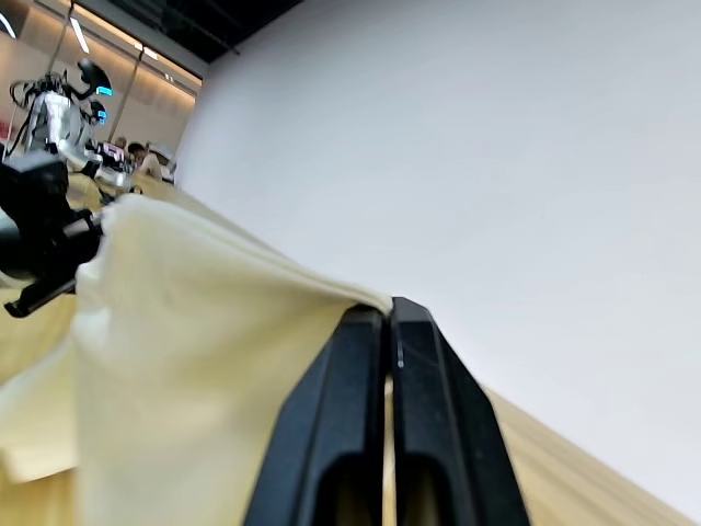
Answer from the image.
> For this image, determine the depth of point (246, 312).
Approx. 11 cm
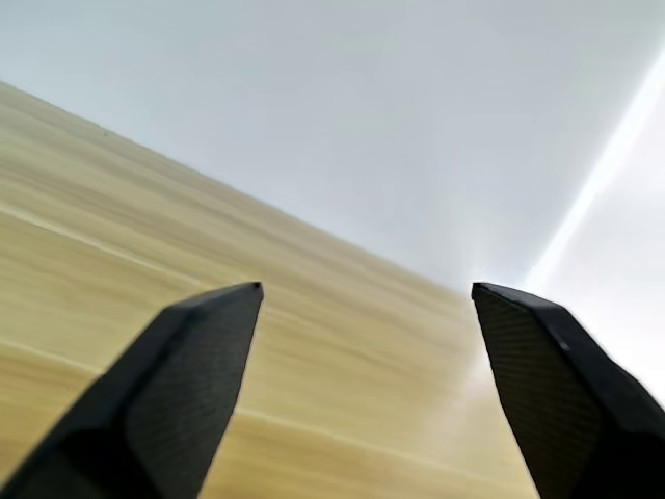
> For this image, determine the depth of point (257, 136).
Approx. 47 cm
